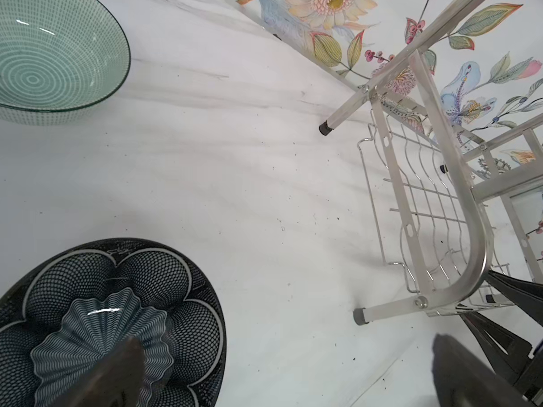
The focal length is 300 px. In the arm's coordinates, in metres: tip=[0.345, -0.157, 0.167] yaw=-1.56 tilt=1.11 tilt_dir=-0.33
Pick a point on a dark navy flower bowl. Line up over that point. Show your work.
Dark navy flower bowl: pixel (162, 294)
Going straight down, the gripper lands at: (167, 369)
Offset right in the image ≈ -0.014 m
Offset up in the image ≈ 0.040 m
Image right, in the arm's axes = (cos(yaw), sin(yaw)) = (cos(-1.56), sin(-1.56)) = (0.011, -1.000)
Image up, in the arm's axes = (-sin(yaw), cos(yaw)) = (1.000, 0.011)
Move = offset right × image right + offset up × image up = -0.014 × (0.011, -1.000) + 0.040 × (1.000, 0.011) = (0.040, 0.014) m
New position = tip + move = (0.345, -0.157) + (0.040, 0.014) = (0.385, -0.143) m
Length of the move = √(0.040² + 0.014²) = 0.042 m
Already lined up (within 0.02 m)? 0.042 ≥ 0.02, so no
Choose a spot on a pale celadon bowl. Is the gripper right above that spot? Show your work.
Pale celadon bowl: pixel (9, 40)
Going straight down, the gripper lands at: (167, 369)
Offset right in the image ≈ -0.149 m
Offset up in the image ≈ 0.193 m
Image right, in the arm's axes = (cos(yaw), sin(yaw)) = (cos(-1.56), sin(-1.56)) = (0.011, -1.000)
Image up, in the arm's axes = (-sin(yaw), cos(yaw)) = (1.000, 0.011)
Move = offset right × image right + offset up × image up = -0.149 × (0.011, -1.000) + 0.193 × (1.000, 0.011) = (0.191, 0.151) m
New position = tip + move = (0.345, -0.157) + (0.191, 0.151) = (0.536, -0.006) m
Length of the move = √(0.191² + 0.151²) = 0.243 m
Lined up (within 0.02 m)? 0.243 ≥ 0.02, so no
